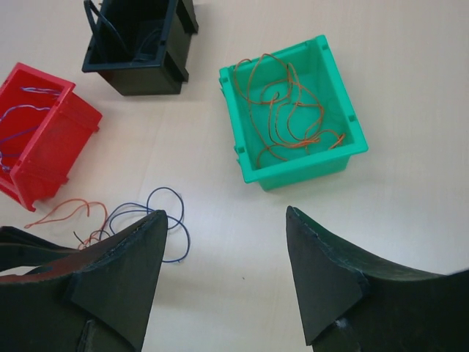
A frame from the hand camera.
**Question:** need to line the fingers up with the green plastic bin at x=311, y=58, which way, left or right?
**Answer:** Pretty sure it's right.

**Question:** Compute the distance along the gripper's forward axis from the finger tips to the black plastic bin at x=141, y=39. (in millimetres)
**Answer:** 398mm or so.

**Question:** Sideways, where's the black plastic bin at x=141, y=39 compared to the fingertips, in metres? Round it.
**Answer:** My estimate is 0.15m to the left.

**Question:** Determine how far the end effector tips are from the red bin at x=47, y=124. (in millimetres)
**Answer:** 326mm, roughly.

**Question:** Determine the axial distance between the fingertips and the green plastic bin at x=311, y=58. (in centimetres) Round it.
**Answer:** 26cm along the approach axis.

